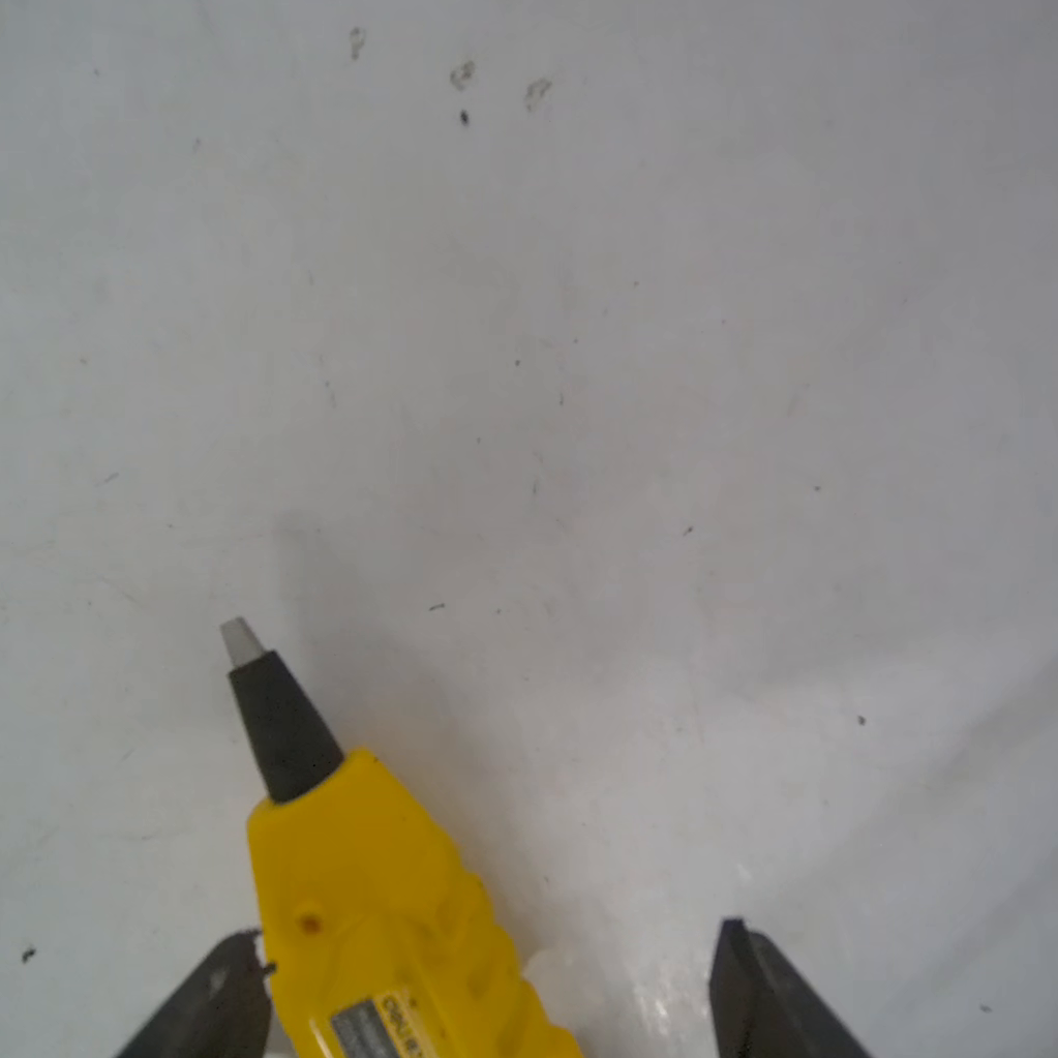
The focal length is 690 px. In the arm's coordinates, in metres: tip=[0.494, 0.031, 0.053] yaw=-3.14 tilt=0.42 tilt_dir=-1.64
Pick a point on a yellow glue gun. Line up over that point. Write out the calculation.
Yellow glue gun: pixel (388, 922)
Spot straight below the gripper: (498, 902)
Offset right in the image ≈ -0.016 m
Offset up in the image ≈ 0.004 m
Image right, in the arm's axes = (cos(yaw), sin(yaw)) = (cos(-3.14), sin(-3.14)) = (-1.000, -0.002)
Image up, in the arm's axes = (-sin(yaw), cos(yaw)) = (0.002, -1.000)
Move = offset right * image right + offset up * image up = -0.016 * (-1.000, -0.002) + 0.004 * (0.002, -1.000) = (0.016, -0.004) m
Target = tip + move = (0.494, 0.031) + (0.016, -0.004) = (0.510, 0.027) m
Length of the move = sqrt(0.016^2 + (-0.004)^2) = 0.016 m
Lined up before moving (within 0.02 m)? 0.016 < 0.02, so yes
